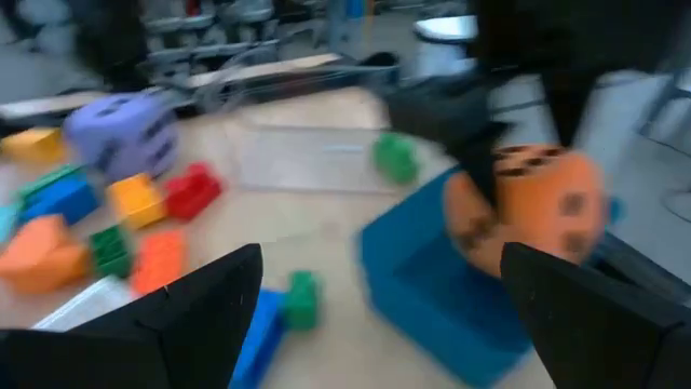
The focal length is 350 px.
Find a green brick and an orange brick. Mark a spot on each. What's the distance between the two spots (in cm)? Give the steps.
Green brick: at (300, 303), depth: about 24.4 cm
Orange brick: at (162, 250), depth: about 29.7 cm
Offset across the image: about 12.9 cm
Depth offset = 29.7 - 24.4 = 5.3 cm
Straight-line distance = sqrt(offset across the image^2 + depth offset^2) = sqrt(12.9^2 + 5.3^2) = 13.9 cm
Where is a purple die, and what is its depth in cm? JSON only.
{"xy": [121, 130], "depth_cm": 36.5}
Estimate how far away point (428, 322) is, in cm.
21.3
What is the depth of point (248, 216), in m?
0.361
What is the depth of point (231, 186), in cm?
40.2
